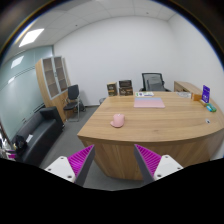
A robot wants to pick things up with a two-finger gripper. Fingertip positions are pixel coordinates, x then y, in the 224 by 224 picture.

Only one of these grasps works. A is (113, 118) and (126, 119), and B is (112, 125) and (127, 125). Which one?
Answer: A

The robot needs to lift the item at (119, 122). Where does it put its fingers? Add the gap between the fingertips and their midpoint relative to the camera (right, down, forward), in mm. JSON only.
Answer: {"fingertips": [[112, 120], [125, 121]], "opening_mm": 89, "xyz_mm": [43, 58, 547]}

